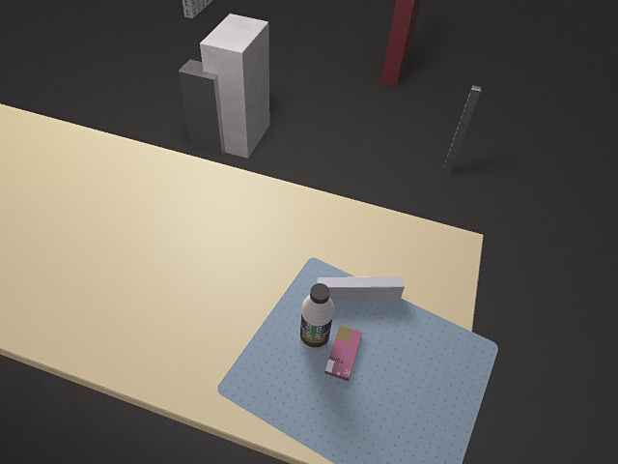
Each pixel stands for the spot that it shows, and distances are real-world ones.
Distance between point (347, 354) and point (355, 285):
12.5 cm
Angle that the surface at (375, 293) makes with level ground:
90 deg
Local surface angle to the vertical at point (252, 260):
90 deg
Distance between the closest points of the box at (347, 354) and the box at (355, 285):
5.8 cm
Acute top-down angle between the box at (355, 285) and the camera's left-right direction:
2 deg
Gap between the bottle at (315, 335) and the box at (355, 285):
5.2 cm
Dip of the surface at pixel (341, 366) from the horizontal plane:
0 deg
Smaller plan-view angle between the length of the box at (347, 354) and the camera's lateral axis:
72 deg
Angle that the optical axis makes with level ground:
49 deg
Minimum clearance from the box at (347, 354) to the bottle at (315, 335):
1.0 cm
